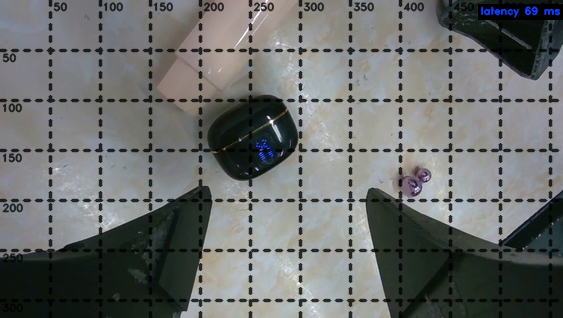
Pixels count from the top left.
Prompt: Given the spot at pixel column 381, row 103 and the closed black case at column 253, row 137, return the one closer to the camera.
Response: closed black case at column 253, row 137

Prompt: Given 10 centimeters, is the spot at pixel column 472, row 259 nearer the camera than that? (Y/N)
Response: Y

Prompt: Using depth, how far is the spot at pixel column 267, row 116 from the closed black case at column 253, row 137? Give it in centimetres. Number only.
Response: 1.5

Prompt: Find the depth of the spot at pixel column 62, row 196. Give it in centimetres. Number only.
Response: 15.9

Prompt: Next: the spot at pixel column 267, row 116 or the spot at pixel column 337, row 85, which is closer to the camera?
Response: spot at pixel column 267, row 116

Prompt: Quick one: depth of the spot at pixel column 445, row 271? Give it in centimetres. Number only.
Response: 7.3

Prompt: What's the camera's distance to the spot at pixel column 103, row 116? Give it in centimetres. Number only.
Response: 15.7

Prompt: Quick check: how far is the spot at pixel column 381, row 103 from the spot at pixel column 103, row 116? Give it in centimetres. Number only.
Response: 18.8

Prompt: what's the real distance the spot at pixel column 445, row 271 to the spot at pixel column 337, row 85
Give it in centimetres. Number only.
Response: 15.5

